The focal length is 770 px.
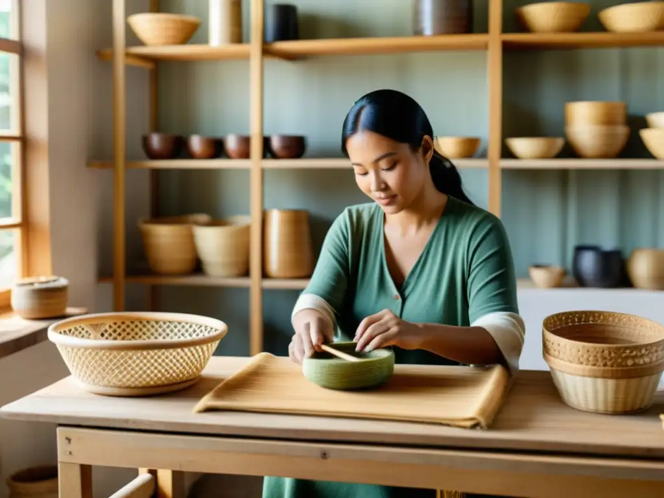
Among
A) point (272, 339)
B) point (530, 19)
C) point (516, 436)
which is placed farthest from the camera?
point (272, 339)

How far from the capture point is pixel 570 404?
155 centimetres

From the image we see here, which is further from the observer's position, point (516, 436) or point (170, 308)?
point (170, 308)

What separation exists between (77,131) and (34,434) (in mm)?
1213

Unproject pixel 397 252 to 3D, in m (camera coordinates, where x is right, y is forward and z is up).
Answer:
(0.17, 2.05, -0.01)

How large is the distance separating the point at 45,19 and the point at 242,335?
5.45 ft

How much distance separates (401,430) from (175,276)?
2.15 meters

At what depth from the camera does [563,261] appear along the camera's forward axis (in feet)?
11.5

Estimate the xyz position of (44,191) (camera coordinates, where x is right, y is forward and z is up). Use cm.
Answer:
(-110, 294, 22)

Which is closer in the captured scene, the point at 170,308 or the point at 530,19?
the point at 530,19

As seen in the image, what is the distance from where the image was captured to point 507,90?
3453mm

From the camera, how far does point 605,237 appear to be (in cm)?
345

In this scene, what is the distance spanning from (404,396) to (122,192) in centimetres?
206

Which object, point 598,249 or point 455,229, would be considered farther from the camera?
point 598,249

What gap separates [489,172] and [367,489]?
1.66m

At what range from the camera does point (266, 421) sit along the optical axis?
1454 millimetres

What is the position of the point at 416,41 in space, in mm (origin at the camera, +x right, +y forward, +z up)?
(341, 3107, 834)

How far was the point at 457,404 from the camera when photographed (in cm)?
150

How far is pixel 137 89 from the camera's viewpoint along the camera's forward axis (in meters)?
3.60

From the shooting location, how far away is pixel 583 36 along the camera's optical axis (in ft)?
9.90

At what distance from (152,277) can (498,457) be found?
2.30 meters

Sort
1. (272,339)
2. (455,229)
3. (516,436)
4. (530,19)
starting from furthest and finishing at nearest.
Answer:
(272,339) > (530,19) > (455,229) > (516,436)

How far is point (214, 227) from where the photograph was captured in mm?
3303
